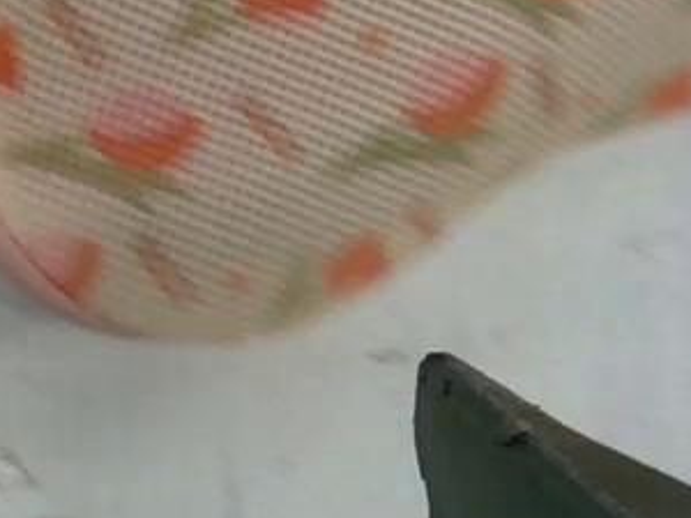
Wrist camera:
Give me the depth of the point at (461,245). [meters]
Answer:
Around 0.333 m.
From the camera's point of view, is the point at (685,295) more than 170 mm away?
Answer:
yes
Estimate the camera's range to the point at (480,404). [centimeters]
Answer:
About 12.0 cm.
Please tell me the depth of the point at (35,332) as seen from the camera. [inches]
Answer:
About 10.7 in from the camera.
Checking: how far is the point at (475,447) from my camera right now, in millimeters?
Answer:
The point at (475,447) sits about 120 mm away.
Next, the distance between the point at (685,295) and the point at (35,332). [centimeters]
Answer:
Best guess: 23.0 cm.
